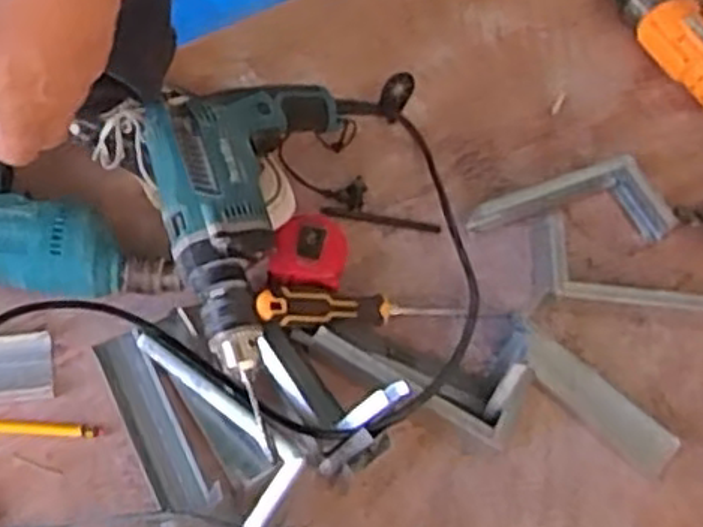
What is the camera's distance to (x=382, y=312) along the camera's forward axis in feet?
2.37

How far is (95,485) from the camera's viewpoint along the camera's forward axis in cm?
64.4

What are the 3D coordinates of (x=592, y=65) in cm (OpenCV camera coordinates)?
(23.0, -19.6, 89.3)

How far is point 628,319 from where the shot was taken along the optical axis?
0.78m

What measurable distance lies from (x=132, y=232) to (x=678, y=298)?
45.5 centimetres

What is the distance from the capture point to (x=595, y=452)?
726 millimetres

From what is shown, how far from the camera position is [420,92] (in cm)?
85.5

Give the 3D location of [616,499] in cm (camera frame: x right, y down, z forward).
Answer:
(19.0, 17.2, 71.3)

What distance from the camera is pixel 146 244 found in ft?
2.44

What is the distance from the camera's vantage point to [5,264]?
0.66 m

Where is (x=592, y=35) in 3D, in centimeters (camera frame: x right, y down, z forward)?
(23.4, -22.9, 90.4)

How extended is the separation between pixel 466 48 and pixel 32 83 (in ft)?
1.89

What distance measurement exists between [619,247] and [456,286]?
15.3 centimetres

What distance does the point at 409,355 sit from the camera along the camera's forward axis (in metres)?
0.73

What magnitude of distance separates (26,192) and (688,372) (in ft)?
1.84

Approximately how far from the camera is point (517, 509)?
693mm

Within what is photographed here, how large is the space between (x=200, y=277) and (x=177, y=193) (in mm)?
69

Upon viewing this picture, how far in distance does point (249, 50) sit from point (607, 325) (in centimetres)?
40.8
